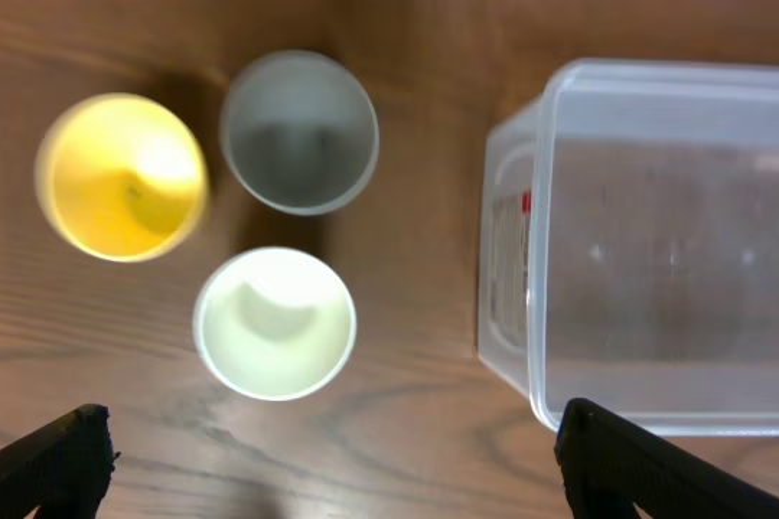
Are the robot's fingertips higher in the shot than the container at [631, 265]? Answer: No.
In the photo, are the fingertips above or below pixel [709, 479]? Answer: Above.
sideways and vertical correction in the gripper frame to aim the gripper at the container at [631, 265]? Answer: 21.9 cm to the right and 7.9 cm down.
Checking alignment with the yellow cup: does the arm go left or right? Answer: Left.
